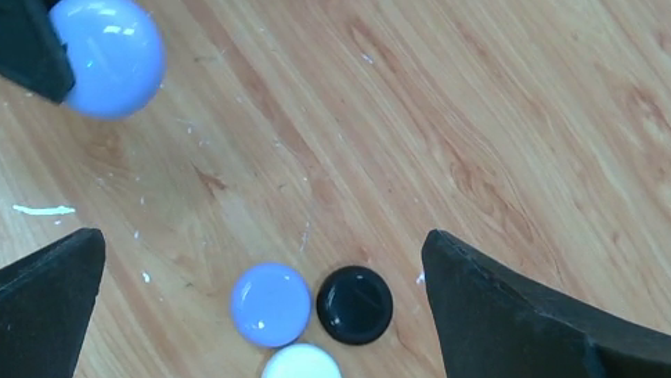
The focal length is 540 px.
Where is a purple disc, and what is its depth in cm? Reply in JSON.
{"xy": [271, 295], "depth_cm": 31.8}
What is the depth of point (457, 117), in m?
0.41
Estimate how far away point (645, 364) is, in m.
0.06
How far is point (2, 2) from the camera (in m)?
0.18
